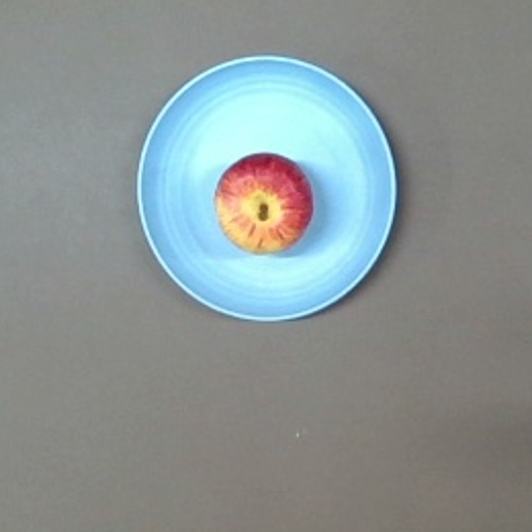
Of the two objects the apple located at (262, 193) and the blue plate located at (277, 105), which is shorter lengthwise in real life?
the apple
Camera directions only: what left/right, up/down and forward/back move takes the blue plate located at (277, 105) to the apple located at (262, 193)? Use m.
left by 0.007m / down by 0.076m / back by 0.042m
